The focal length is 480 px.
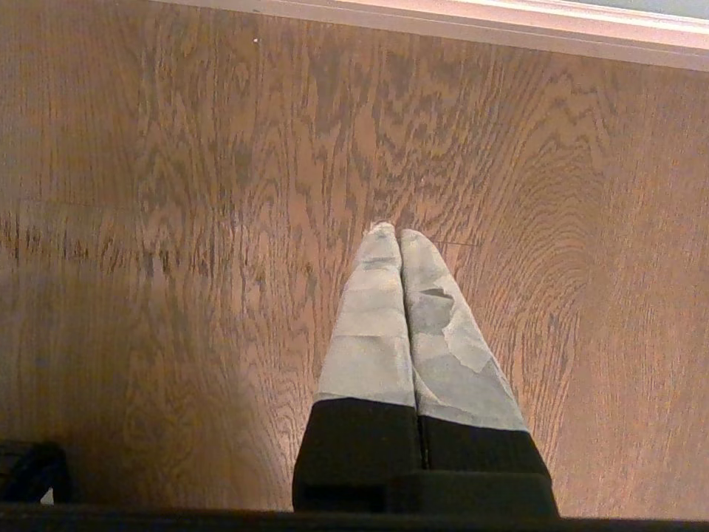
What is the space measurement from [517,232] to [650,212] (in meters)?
0.166

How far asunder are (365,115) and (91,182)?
318 mm

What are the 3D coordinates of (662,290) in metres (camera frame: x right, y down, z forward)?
(0.382, 0.030, 0.583)

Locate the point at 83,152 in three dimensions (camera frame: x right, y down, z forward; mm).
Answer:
(-304, -127, 522)

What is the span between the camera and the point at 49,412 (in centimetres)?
55.9

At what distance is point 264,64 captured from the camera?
52.0 cm

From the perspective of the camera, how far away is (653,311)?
58.6 centimetres

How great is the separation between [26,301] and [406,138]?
0.478 meters

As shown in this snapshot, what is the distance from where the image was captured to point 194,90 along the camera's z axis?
0.520 metres

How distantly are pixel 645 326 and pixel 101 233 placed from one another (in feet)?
2.182

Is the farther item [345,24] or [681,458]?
[681,458]

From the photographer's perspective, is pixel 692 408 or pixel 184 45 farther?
pixel 692 408

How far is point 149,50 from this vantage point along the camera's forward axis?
0.512m

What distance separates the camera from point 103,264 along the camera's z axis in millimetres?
539

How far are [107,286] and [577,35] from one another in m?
0.602

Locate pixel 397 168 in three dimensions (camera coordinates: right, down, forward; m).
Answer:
(0.049, -0.111, 0.542)

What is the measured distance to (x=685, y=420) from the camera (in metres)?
0.611

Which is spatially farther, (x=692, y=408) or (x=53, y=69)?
(x=692, y=408)

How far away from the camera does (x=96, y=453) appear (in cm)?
56.9

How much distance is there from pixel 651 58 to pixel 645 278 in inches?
10.15

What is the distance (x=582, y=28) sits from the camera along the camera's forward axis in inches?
19.52
